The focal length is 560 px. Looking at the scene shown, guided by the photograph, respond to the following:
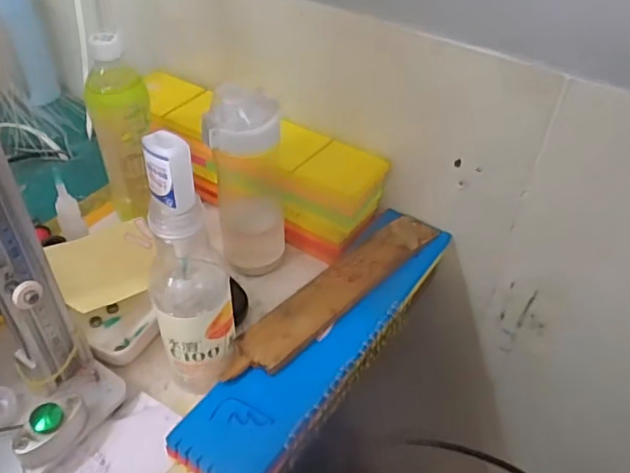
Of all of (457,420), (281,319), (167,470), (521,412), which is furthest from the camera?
(457,420)

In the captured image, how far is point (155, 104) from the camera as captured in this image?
64.4 cm

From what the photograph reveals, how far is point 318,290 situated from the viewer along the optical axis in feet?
1.700

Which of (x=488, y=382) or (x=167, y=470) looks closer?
(x=167, y=470)

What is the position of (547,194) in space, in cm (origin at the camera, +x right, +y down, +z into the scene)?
(21.2, -3.8, 51.0)

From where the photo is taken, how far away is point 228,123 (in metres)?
0.483

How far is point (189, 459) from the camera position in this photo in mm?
410

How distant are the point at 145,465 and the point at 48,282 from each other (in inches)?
6.39

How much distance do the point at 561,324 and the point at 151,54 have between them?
1.917 ft

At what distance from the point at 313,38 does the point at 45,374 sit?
39.7 centimetres

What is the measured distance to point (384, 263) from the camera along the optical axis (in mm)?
535

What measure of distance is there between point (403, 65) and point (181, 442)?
38.0cm

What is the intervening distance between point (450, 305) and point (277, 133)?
0.291 m

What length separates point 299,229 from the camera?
601 mm

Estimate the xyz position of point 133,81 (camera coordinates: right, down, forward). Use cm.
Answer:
(-18.0, -15.4, 55.5)

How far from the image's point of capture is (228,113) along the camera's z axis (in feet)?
1.580

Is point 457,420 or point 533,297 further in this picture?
point 457,420

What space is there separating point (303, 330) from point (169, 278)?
12.8 cm

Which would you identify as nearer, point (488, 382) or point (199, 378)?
point (199, 378)

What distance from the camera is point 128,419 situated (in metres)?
0.466

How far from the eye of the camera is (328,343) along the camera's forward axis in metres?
0.483

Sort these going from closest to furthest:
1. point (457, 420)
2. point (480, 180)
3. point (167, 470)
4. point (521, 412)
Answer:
1. point (167, 470)
2. point (480, 180)
3. point (521, 412)
4. point (457, 420)

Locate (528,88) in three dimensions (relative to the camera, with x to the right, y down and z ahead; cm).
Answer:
(17.8, -12.3, 46.7)
